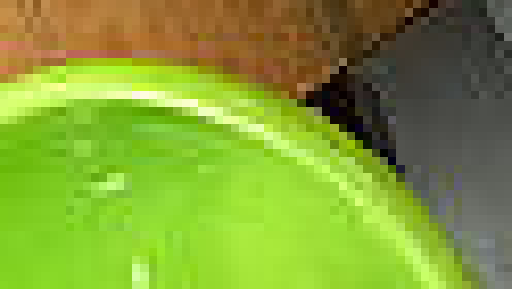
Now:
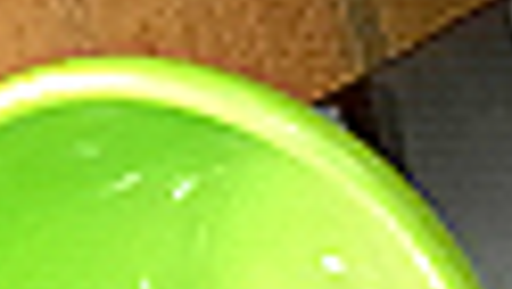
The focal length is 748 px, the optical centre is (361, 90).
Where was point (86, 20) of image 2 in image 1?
[47, 27]
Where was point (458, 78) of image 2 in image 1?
[437, 68]
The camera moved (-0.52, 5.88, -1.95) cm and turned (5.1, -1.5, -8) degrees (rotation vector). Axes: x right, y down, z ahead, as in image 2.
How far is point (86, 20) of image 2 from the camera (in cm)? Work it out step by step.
In image 1: (47, 27)
Lens distortion: small
Corrected for the turn = (47, 27) rotated by (-5.1, 1.5, 8) degrees = (79, 53)
Shift in y = 53 − 20 = 33 px
Pixels from centre = 53 − 90 = -37 px
Depth = (focal length × move down − pixels from centre × move ahead) ÷ shift = (748 × 5.88 − (-37) × (-1.95)) ÷ 33 = (4398.24 − 72.15) ÷ 33 = 4326.09 ÷ 33 = 131.1 cm
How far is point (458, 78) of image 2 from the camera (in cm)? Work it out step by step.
In image 1: (437, 68)
Lens distortion: small
Corrected for the turn = (437, 68) rotated by (-5.1, 1.5, 8) degrees = (455, 147)
Shift in y = 147 − 78 = 69 px
Pixels from centre = 147 − 90 = 57 px
Depth = (focal length × move down − pixels from centre × move ahead) ÷ shift = (748 × 5.88 − 57 × (-1.95)) ÷ 69 = (4398.24 − (-111.15)) ÷ 69 = 4509.39 ÷ 69 = 65.4 cm
